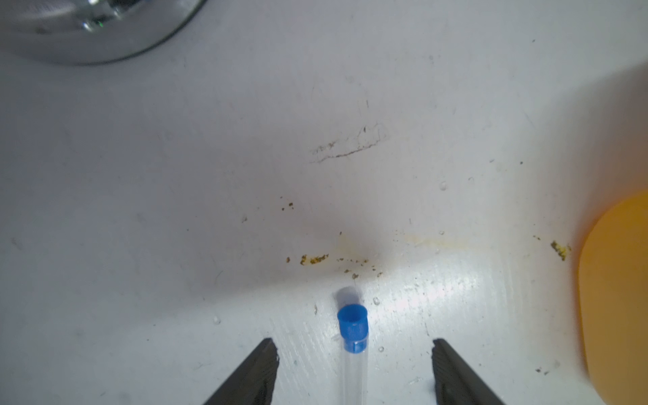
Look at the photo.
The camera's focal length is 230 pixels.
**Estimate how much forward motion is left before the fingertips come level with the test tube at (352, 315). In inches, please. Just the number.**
0.9

